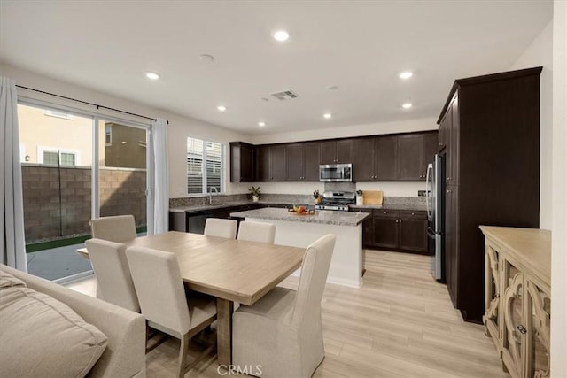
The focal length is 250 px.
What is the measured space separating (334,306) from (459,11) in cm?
283

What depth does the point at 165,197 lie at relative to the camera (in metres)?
4.26

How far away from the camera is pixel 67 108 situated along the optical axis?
3277mm

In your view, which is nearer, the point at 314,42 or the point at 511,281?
the point at 511,281

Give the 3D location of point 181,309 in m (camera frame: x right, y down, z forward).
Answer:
(-0.62, 0.74, 1.52)

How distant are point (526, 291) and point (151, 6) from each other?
9.89 feet

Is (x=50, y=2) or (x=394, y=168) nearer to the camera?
(x=50, y=2)

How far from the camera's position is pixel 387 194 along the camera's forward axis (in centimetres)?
541

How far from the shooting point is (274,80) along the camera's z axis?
317cm

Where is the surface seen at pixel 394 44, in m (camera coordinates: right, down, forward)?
(1.04, -1.35, 2.33)

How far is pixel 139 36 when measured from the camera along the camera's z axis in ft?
7.26

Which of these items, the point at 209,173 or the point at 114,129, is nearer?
the point at 114,129

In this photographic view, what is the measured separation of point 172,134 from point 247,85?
210 centimetres

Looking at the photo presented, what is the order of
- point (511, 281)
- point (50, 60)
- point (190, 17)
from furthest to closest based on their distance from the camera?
point (50, 60) > point (190, 17) > point (511, 281)

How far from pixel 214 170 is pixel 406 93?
4.14m

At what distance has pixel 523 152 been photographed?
83.5 inches

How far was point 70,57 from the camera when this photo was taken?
101 inches

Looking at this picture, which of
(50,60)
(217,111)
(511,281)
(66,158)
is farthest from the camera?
(217,111)

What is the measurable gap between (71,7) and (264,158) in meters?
4.83

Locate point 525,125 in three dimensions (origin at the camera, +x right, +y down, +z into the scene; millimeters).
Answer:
(2059, -542, 2117)

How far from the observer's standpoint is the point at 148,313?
167cm

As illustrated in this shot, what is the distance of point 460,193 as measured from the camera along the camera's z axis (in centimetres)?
229

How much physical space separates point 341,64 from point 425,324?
9.02ft
